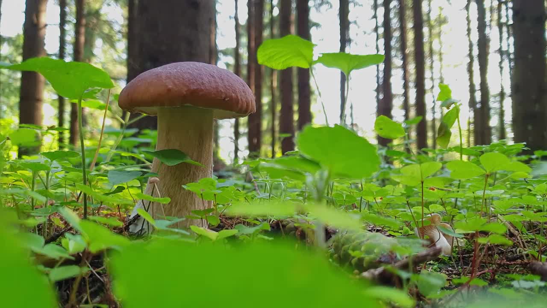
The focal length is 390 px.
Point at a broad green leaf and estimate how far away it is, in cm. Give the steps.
Location: (339, 151)
Edges: (298, 134), (378, 167)
Apparent span = sqrt((378 - 298)**2 + (167 - 134)**2) = 87 px
Real span ~ 3.6 cm
Distance = focal length * real span / apparent span = 390 * 3.6 / 87 = 16.1 cm
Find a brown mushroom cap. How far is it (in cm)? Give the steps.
Location: (189, 90)
Edges: (124, 88), (252, 93)
Apparent span = sqrt((252 - 124)**2 + (93 - 88)**2) = 128 px
Real span ~ 10.4 cm
Distance = focal length * real span / apparent span = 390 * 10.4 / 128 = 31.7 cm
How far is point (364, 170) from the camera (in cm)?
16.3
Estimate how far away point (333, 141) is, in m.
0.163
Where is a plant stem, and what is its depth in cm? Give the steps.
Location: (83, 152)
Edges: (80, 96), (86, 218)
Apparent span = sqrt((86 - 80)**2 + (218 - 96)**2) = 122 px
Real span ~ 8.2 cm
Distance = focal length * real span / apparent span = 390 * 8.2 / 122 = 26.2 cm
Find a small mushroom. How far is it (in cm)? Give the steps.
Location: (186, 124)
Edges: (179, 226), (194, 62)
Apparent span = sqrt((194 - 179)**2 + (226 - 62)**2) = 165 px
Real span ~ 14.5 cm
Distance = focal length * real span / apparent span = 390 * 14.5 / 165 = 34.3 cm
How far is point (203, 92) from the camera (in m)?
0.310
